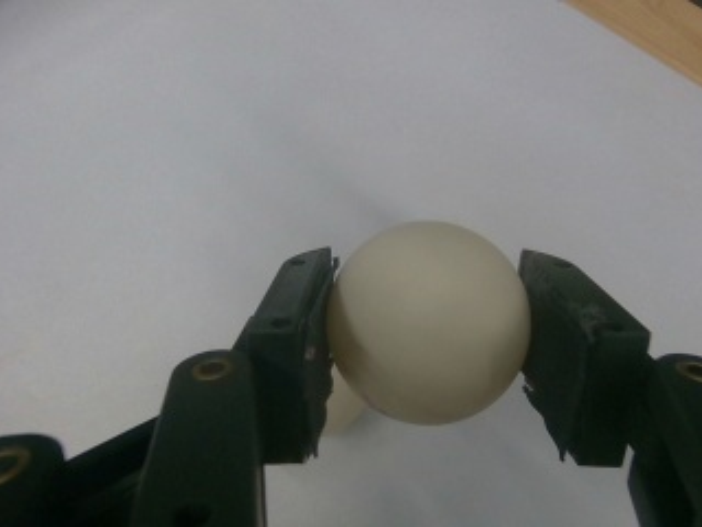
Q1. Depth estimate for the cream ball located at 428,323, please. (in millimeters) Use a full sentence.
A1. Along the camera's viewing axis, the cream ball located at 428,323 is 68 millimeters out.

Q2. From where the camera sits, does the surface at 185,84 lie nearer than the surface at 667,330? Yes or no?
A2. no

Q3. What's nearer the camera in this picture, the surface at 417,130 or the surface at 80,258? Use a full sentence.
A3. When the surface at 417,130 and the surface at 80,258 are compared by distance to the camera, the closer is the surface at 80,258.

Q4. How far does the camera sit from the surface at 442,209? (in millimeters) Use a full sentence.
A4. Relative to the camera, the surface at 442,209 sits at a depth of 222 millimeters.

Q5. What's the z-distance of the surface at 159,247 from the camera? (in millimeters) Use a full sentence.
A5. The camera's distance to the surface at 159,247 comes out to 210 millimeters.

